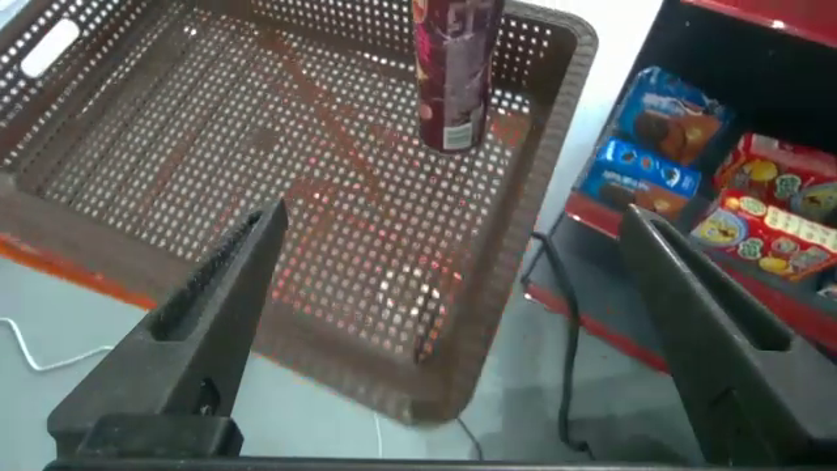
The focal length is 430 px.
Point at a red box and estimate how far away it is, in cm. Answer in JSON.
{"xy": [751, 229], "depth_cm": 57.8}
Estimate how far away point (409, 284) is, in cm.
36.1
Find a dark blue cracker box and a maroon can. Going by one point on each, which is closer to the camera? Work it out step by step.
Dark blue cracker box: pixel (632, 177), depth ~ 60.6 cm
Maroon can: pixel (454, 24), depth ~ 26.5 cm
Comparison: 26.5 < 60.6
Closer to the camera: maroon can
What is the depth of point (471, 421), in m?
1.081
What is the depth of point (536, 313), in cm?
114.5
